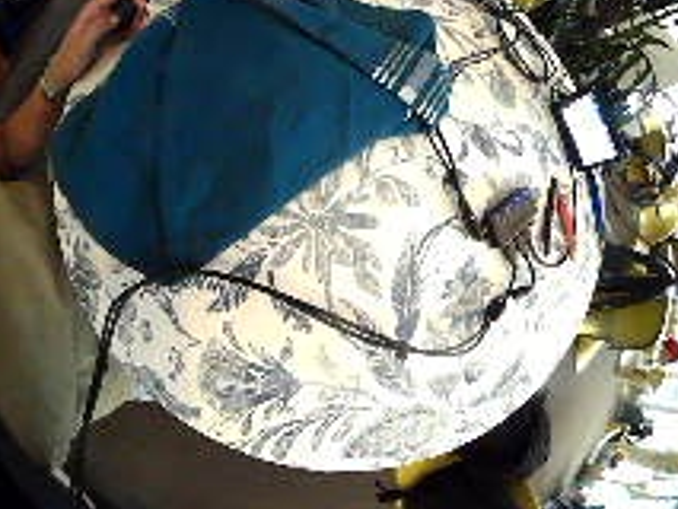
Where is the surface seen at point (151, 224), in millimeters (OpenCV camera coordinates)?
(-147, -18, 159)

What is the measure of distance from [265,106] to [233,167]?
0.183 ft

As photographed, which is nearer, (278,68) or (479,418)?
(278,68)

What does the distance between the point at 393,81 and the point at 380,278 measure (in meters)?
0.18

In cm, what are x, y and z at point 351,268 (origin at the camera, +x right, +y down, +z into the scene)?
(1.1, 1.3, 20.7)

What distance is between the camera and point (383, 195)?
0.21 metres

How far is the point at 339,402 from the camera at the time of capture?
21.0 cm

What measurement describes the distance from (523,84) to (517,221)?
24.4cm

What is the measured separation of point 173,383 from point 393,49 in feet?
1.20

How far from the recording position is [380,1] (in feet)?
0.64

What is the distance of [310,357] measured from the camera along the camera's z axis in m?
0.20

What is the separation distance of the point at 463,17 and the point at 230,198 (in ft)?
1.40

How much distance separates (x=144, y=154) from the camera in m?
0.15

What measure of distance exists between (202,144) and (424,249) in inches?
8.43

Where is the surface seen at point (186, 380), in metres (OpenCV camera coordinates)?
(-0.134, 0.114, 0.180)

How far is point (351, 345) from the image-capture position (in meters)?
0.21

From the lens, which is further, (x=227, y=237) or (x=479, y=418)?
(x=479, y=418)

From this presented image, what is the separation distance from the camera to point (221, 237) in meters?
0.17

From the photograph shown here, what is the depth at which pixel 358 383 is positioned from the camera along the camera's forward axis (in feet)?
0.70

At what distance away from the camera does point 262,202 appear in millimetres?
177
